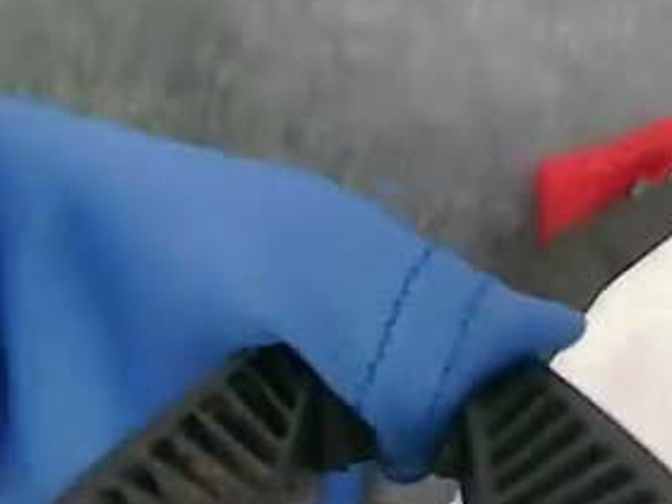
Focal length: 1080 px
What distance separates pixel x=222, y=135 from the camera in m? 0.370 meters
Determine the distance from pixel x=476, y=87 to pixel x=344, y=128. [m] 0.051 meters
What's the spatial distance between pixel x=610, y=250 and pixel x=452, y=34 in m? 0.110 meters
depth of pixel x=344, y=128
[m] 0.375 meters
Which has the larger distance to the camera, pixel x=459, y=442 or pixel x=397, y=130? pixel x=397, y=130
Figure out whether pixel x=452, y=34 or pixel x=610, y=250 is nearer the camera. pixel x=610, y=250
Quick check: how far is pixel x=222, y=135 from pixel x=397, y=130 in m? 0.059 meters
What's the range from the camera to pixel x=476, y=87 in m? 0.383 meters
